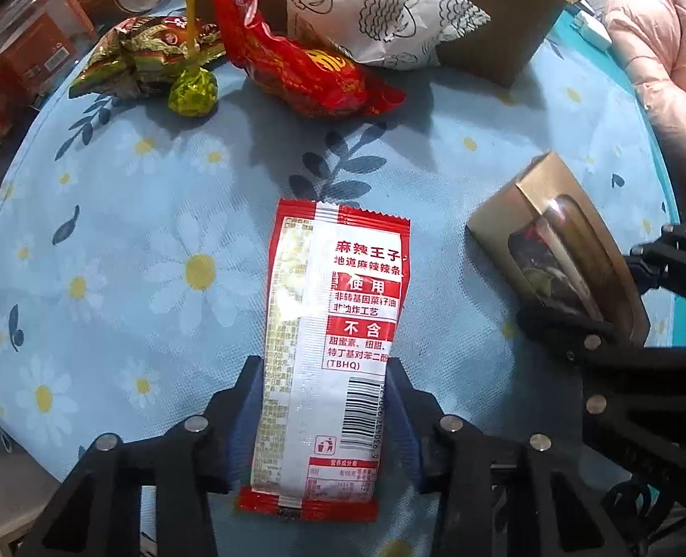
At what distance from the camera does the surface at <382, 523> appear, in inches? about 4.3 in
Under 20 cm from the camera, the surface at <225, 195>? yes
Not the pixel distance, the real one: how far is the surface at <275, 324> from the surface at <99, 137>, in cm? about 16.6 cm
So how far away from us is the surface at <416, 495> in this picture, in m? about 0.113 m
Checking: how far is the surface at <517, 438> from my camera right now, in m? about 0.120 m
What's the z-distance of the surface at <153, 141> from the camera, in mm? about 137 mm
